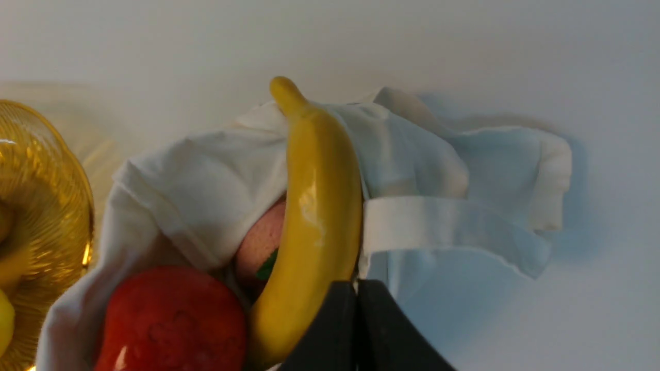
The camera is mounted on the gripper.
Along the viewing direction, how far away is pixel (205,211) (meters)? ~0.289 meters
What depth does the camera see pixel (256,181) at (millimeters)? ~293 millimeters
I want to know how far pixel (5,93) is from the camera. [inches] ~14.6 inches
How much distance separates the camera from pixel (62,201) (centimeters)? ~34.4 centimeters
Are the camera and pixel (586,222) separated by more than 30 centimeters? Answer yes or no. yes
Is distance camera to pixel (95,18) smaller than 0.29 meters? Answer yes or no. no
